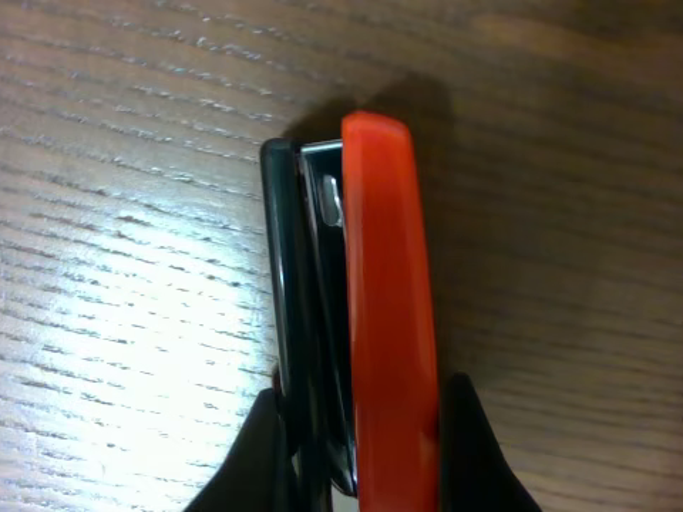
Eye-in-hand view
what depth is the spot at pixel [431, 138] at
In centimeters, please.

About 8.6 centimeters from the camera.

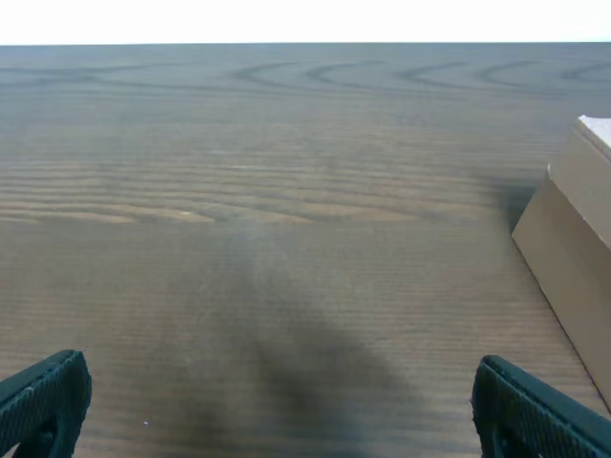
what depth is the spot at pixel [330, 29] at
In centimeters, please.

About 54.0 centimeters from the camera.

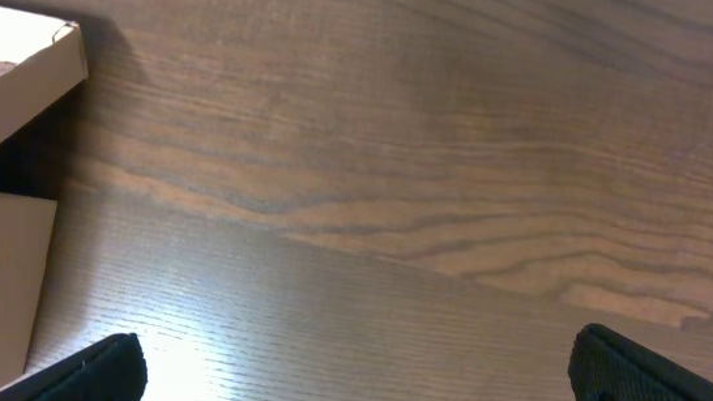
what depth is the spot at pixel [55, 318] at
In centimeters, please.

About 30.7 centimeters from the camera.

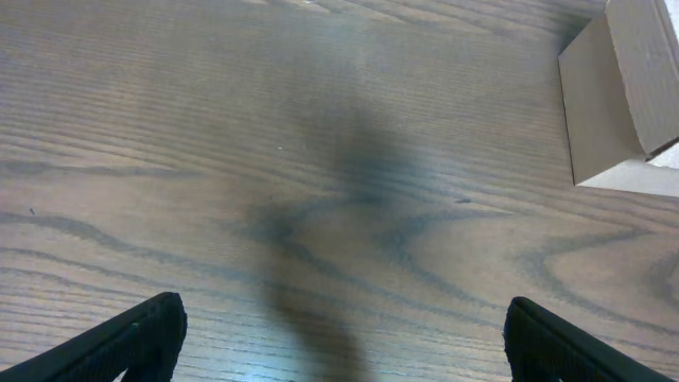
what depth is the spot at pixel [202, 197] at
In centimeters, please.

About 26.4 centimeters from the camera.

